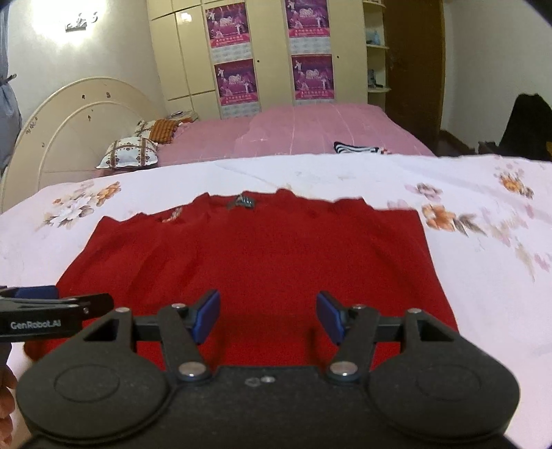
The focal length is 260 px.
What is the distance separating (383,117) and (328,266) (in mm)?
1569

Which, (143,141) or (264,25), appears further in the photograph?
(264,25)

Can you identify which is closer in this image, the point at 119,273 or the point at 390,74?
the point at 119,273

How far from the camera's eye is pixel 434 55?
193.6 centimetres

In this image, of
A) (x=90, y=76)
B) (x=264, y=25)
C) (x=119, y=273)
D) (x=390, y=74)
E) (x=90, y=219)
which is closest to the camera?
(x=119, y=273)

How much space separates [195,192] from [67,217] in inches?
11.95

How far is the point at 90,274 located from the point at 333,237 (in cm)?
27.4

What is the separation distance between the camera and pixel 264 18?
5.498 feet

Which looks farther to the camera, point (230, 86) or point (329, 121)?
point (230, 86)

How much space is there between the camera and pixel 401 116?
8.234 feet

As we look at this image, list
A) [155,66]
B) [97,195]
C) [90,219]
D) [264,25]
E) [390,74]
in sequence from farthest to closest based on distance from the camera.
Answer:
1. [390,74]
2. [155,66]
3. [264,25]
4. [97,195]
5. [90,219]

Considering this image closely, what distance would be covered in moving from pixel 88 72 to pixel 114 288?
6.053 ft

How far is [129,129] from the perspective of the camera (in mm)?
1652

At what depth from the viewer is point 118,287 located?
0.739 feet

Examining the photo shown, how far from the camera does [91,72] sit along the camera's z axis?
118.4 centimetres

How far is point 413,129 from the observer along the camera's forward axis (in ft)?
8.433

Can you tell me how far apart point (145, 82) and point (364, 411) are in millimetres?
2563

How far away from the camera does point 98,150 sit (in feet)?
4.408

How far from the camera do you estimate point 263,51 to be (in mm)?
1908

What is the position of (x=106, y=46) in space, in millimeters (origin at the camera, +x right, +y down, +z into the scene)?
(-1238, -1428, 1237)

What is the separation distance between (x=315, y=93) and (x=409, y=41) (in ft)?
4.535

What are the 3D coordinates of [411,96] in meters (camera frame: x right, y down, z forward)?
(1.657, -1.617, 2.339)

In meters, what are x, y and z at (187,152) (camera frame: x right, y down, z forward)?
(-0.489, -0.492, 1.408)
